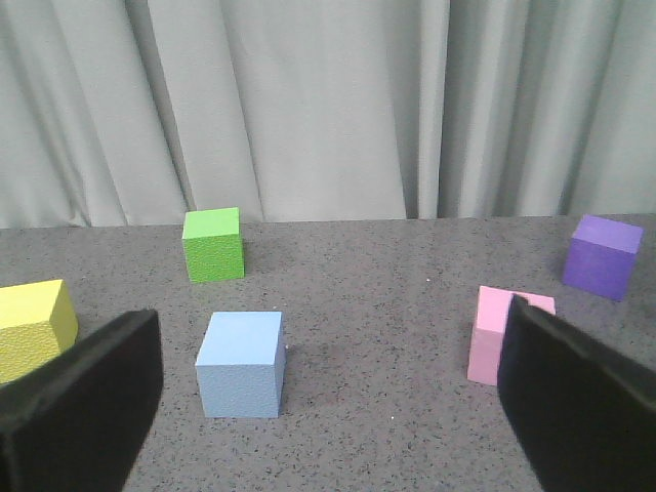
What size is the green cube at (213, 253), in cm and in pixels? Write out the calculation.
Real size ≈ 8.1 cm
Edge pixels: (209, 210), (216, 280)
Apparent size = √((216 − 209)² + (280 − 210)²) = 70 px
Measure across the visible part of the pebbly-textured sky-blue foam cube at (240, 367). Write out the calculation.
Real size ≈ 8.3 cm
Edge pixels: (240, 312), (240, 416)
Apparent size = 416 − 312 = 104 px
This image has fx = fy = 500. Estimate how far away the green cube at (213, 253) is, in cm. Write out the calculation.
Distance = focal length × real size ÷ apparent size = 500 × 8.1 ÷ 70 = 57.9 cm
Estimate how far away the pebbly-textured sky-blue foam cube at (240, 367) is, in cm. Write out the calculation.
Distance = focal length × real size ÷ apparent size = 500 × 8.3 ÷ 104 = 39.9 cm
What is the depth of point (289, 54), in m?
0.602
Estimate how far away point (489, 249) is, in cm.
61.9
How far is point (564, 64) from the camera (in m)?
0.606
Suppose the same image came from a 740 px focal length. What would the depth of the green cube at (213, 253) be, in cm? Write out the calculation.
Distance = focal length × real size ÷ apparent size = 740 × 8.1 ÷ 70 = 85.6 cm
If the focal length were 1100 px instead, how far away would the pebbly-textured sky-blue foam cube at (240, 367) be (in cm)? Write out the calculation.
Distance = focal length × real size ÷ apparent size = 1100 × 8.3 ÷ 104 = 87.8 cm
